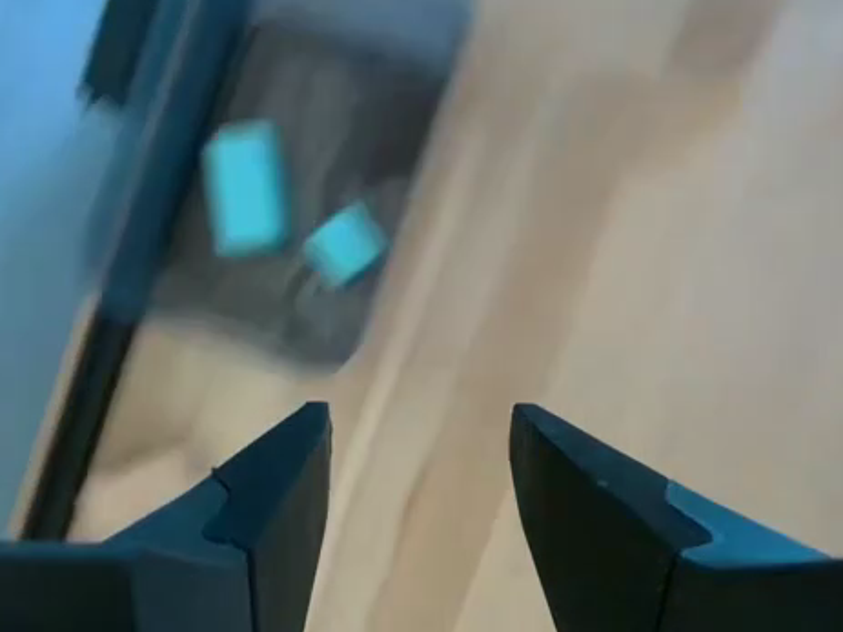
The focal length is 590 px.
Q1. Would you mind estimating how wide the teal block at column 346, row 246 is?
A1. About 40 mm, judging by the image.

